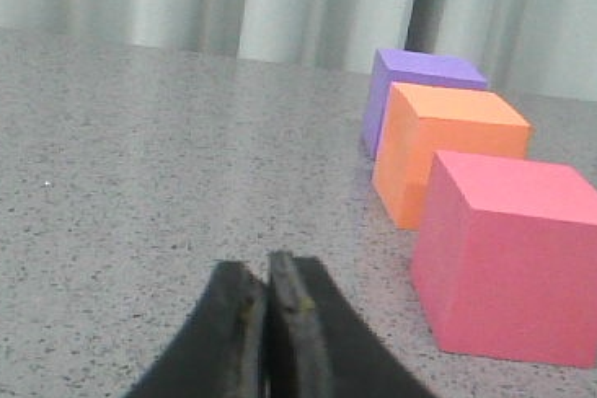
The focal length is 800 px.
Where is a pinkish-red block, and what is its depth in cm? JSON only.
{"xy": [521, 247], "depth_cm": 29.3}
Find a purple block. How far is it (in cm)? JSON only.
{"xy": [395, 64], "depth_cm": 49.6}
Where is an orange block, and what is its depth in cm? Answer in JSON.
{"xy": [428, 121], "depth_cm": 39.1}
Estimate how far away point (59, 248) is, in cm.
34.2
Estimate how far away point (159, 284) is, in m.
0.324
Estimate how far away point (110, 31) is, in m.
0.724
